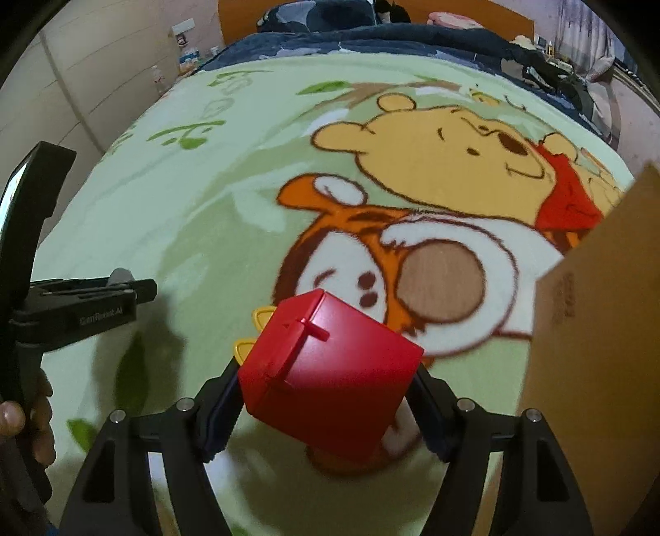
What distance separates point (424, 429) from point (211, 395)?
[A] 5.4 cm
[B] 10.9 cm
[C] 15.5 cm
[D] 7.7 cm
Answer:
D
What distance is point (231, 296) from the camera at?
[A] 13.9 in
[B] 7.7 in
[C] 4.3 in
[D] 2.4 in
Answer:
B
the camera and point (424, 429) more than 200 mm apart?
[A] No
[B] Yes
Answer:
A
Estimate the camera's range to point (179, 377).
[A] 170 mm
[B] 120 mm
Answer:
A
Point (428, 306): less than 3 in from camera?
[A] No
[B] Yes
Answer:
A
